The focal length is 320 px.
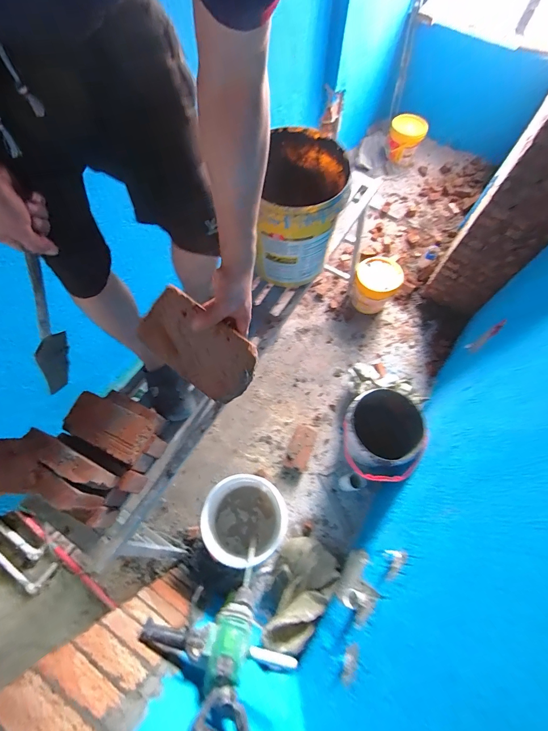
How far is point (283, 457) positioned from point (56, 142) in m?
1.448

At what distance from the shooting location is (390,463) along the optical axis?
51.38 inches

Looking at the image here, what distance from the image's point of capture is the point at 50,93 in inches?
18.58

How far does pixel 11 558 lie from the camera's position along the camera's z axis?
1.406 metres

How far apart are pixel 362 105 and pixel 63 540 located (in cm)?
314.1

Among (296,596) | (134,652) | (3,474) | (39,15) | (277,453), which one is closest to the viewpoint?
(39,15)

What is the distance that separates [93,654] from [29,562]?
1.062 meters

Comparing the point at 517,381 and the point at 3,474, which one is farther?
the point at 517,381

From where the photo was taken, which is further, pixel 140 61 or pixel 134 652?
pixel 134 652

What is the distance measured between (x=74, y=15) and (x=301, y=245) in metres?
0.615

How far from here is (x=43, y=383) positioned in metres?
1.258

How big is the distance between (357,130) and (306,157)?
184.2 centimetres

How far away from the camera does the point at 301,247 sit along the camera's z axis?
0.941 meters

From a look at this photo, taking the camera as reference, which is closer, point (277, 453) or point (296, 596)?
point (296, 596)

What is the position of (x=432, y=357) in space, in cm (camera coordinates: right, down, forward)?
(89.4, -4.3, 182.6)

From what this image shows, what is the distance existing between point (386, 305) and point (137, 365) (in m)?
1.491

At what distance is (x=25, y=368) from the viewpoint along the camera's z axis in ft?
3.823

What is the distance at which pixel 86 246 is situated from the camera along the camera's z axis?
588 millimetres

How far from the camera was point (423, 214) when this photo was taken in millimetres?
2199

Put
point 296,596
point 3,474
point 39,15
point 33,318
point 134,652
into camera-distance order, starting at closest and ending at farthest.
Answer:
point 39,15
point 3,474
point 134,652
point 33,318
point 296,596

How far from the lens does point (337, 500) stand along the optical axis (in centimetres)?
159.8

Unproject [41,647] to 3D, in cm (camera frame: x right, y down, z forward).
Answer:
(-91.1, 110.5, 127.1)

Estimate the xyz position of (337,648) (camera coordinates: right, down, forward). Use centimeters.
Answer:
(19.0, 85.2, 97.4)
